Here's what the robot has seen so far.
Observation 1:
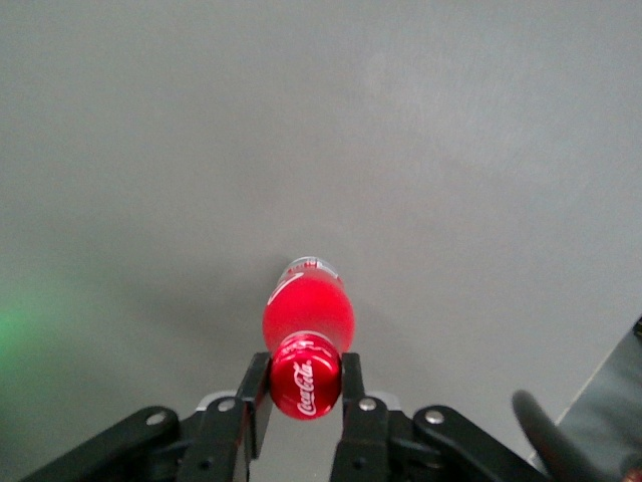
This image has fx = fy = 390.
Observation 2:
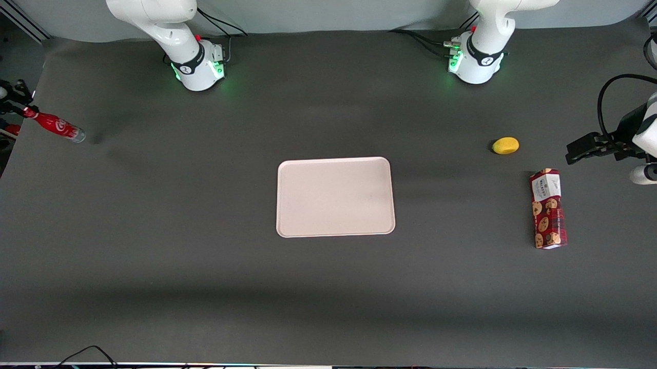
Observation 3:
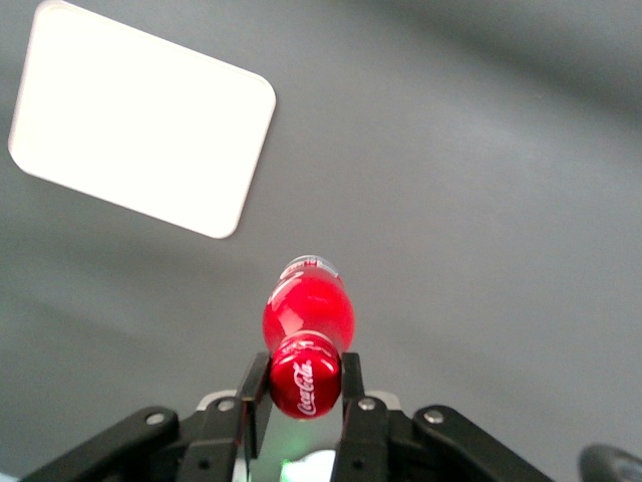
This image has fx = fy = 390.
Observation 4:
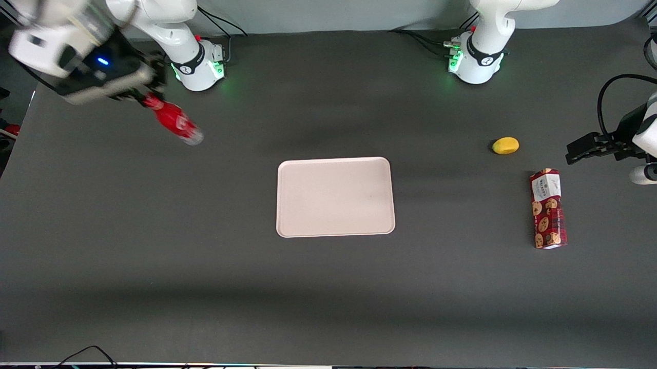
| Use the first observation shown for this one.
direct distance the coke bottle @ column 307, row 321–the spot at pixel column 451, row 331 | 10.8 in |
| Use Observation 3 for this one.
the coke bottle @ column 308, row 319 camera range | 6.8 in |
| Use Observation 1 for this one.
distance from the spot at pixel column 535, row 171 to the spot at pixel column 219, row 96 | 12.4 in |
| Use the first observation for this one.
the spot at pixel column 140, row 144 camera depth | 14.8 in |
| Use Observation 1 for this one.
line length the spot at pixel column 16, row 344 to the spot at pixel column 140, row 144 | 10.1 in |
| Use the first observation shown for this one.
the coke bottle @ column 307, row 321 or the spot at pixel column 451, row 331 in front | The coke bottle @ column 307, row 321 |
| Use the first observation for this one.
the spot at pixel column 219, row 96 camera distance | 14.5 in |
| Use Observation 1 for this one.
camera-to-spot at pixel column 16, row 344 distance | 16.1 in |
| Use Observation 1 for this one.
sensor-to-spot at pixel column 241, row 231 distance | 15.2 in |
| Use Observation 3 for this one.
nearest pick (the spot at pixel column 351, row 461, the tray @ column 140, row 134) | The spot at pixel column 351, row 461 |
